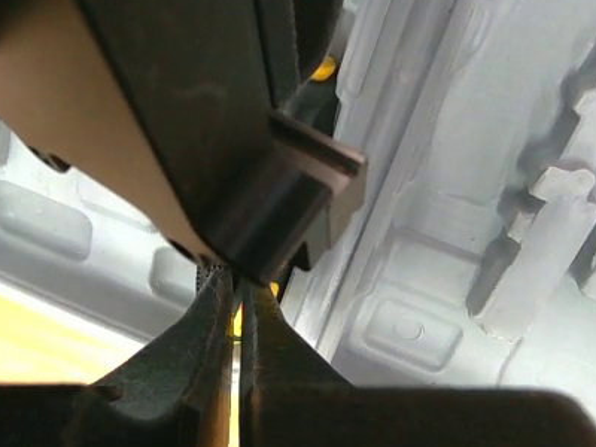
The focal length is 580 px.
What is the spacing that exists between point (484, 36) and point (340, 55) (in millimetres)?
31

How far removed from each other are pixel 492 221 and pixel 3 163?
14.0cm

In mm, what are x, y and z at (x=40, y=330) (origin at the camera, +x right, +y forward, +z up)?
(-92, 204, -38)

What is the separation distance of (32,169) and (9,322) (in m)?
0.068

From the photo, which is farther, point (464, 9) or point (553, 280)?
point (553, 280)

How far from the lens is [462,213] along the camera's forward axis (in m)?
0.146

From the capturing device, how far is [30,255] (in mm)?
183

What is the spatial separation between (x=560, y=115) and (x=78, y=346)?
0.552 feet

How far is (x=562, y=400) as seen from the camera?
3.5 cm

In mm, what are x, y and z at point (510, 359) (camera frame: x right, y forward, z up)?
(59, 164, -38)

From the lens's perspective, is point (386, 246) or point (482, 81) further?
point (386, 246)

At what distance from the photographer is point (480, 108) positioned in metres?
0.133

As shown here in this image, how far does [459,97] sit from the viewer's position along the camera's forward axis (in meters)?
0.132

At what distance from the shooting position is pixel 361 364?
174 mm

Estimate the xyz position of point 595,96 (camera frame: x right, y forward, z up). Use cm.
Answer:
(6.2, 12.3, 2.7)

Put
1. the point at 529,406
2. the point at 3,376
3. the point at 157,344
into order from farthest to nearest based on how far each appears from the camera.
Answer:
the point at 3,376
the point at 157,344
the point at 529,406

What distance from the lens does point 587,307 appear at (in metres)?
0.152

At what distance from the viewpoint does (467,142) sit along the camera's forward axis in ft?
0.449

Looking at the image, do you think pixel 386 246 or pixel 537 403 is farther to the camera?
pixel 386 246

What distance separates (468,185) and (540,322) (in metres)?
0.045

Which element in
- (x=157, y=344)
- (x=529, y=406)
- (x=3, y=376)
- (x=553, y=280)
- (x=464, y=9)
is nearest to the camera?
(x=529, y=406)

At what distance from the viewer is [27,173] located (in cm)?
17.2
